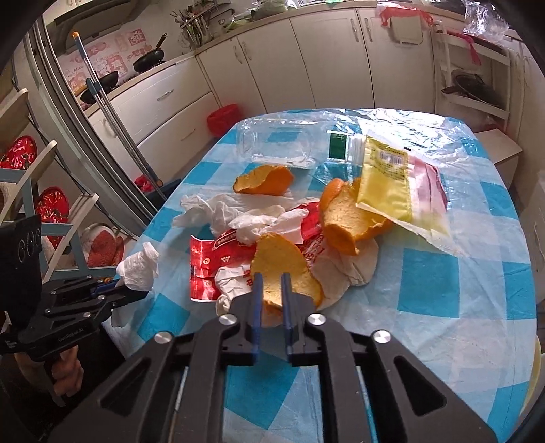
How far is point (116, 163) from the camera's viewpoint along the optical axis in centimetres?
48.7

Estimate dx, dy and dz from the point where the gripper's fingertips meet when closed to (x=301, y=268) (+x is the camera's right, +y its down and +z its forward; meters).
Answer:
(0.019, -0.009, 0.013)

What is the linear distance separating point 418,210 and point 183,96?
1.468 meters

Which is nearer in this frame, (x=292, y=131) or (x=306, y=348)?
(x=306, y=348)

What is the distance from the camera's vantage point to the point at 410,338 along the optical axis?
0.347 feet

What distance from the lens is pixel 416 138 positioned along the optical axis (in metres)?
0.232

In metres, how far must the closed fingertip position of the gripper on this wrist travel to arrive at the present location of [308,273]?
0.028

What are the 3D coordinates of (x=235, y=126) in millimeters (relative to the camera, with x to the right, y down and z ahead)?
(-82, -227, 423)

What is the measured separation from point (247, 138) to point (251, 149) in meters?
0.016

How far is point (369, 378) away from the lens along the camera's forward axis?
0.056 metres

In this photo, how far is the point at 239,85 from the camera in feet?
3.879

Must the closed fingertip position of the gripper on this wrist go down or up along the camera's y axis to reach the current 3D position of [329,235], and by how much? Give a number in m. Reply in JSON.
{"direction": "up", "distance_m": 0.032}

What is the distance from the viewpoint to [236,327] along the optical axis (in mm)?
74

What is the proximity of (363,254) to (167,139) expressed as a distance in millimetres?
1324

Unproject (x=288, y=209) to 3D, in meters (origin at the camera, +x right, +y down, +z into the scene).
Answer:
(0.015, -0.018, 0.199)

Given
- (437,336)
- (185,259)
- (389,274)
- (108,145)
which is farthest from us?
(108,145)

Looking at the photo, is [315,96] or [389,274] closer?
[389,274]

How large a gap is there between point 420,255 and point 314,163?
170 mm

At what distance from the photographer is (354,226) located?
141mm

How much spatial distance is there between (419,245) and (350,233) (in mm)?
79

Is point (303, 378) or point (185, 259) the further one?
point (185, 259)

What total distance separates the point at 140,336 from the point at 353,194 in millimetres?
250

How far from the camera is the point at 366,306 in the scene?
0.134m

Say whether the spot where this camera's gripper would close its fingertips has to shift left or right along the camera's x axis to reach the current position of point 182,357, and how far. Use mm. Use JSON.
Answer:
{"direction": "left", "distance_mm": 35}

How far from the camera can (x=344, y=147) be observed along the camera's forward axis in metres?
0.211

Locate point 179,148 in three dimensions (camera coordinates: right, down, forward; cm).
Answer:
(-60.6, -51.9, 119.8)

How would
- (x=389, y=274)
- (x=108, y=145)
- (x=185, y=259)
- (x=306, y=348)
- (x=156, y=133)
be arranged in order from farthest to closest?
(x=156, y=133) > (x=108, y=145) > (x=185, y=259) > (x=389, y=274) > (x=306, y=348)
